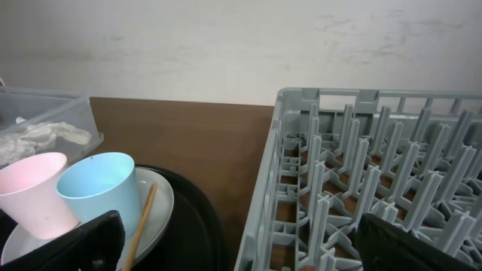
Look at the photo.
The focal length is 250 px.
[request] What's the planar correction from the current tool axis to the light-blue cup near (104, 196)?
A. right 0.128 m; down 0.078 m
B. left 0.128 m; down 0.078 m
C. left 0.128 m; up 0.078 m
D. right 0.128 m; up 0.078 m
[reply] B
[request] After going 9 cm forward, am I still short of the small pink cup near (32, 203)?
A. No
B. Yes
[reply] B
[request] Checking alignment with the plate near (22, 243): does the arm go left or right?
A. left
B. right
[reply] A
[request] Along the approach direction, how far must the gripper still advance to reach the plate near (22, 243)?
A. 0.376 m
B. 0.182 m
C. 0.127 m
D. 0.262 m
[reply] C
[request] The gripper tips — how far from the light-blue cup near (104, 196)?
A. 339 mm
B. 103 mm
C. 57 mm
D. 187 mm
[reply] D
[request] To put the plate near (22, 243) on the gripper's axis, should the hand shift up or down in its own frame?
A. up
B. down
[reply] B
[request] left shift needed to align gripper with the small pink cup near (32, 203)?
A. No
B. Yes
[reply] B
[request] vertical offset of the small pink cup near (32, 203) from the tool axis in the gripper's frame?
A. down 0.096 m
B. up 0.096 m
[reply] A
